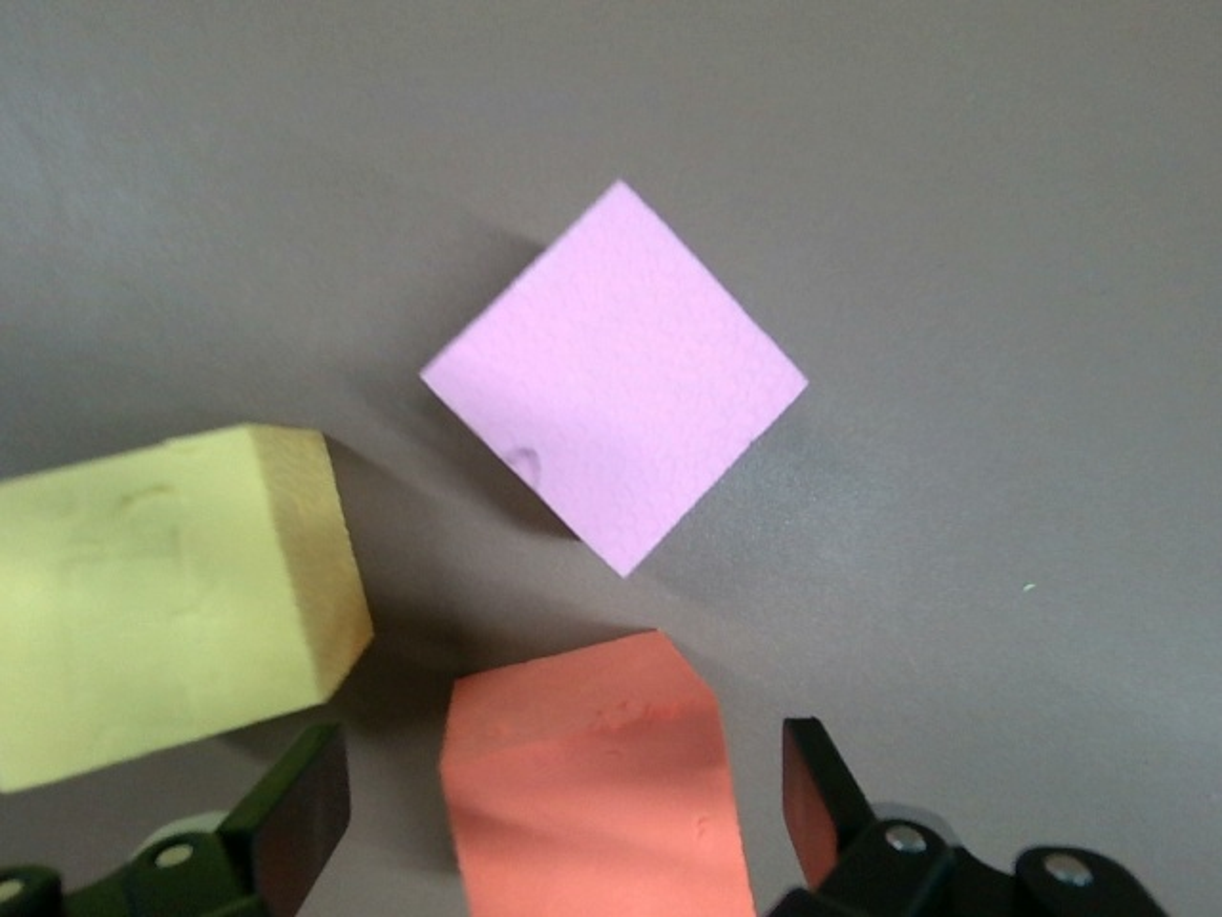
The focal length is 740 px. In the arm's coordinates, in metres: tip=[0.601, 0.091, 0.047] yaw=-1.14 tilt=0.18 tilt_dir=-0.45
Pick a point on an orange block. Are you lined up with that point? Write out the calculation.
Orange block: at (589, 782)
Spot straight below the gripper: (566, 730)
Offset right in the picture: about 0.004 m
Offset up in the picture: about -0.011 m
Picture right, in the arm's axes = (cos(yaw), sin(yaw)) = (cos(-1.14), sin(-1.14)) = (0.418, -0.909)
Picture up, in the arm's axes = (-sin(yaw), cos(yaw)) = (0.909, 0.418)
Move = offset right * picture right + offset up * picture up = 0.004 * (0.418, -0.909) + (-0.011) * (0.909, 0.418) = (-0.008, -0.008) m
Goal = tip + move = (0.601, 0.091) + (-0.008, -0.008) = (0.593, 0.083) m
Distance to move = sqrt((-0.008)^2 + (-0.008)^2) = 0.011 m
Lined up (within 0.02 m)? 0.011 < 0.02, so yes
